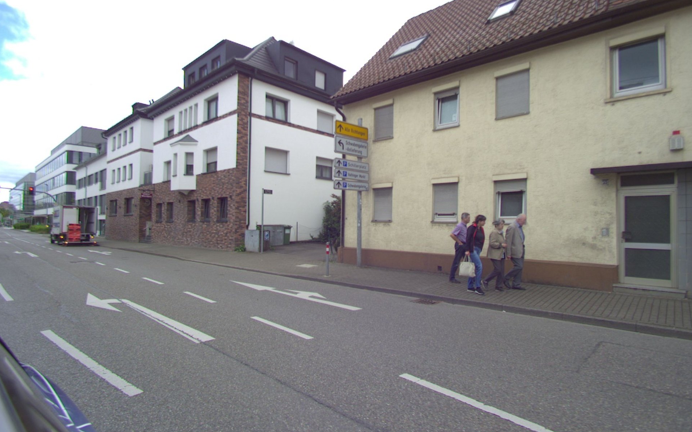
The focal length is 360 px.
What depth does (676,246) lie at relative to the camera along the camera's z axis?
735 centimetres

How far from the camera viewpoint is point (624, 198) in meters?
7.94

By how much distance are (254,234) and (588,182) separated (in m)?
13.5

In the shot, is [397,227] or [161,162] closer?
[397,227]

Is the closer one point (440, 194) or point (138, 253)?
point (440, 194)

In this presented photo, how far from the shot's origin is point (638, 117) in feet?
25.2

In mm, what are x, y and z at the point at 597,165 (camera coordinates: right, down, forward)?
(5348, -1036, 7751)

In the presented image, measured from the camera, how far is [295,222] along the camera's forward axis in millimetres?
21116

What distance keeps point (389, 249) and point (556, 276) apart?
4779mm

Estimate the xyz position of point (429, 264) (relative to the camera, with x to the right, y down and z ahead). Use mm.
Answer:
(2487, 1422, 10821)

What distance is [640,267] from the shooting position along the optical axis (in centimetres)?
780

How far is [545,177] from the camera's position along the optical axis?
8858 mm

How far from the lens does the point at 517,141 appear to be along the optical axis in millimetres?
9351

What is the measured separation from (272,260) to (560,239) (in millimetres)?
9449

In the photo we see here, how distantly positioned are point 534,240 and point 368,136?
6.14 m

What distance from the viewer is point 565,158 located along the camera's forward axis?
8.56 m

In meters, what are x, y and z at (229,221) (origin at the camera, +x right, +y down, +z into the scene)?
(-6.03, 0.28, 18.58)

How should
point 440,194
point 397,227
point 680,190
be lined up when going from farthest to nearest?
point 397,227
point 440,194
point 680,190

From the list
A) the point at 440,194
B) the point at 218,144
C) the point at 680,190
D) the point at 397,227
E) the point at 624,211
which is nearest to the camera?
the point at 680,190

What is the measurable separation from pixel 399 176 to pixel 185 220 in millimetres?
15784

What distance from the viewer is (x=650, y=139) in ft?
24.8

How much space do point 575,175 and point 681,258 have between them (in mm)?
2484
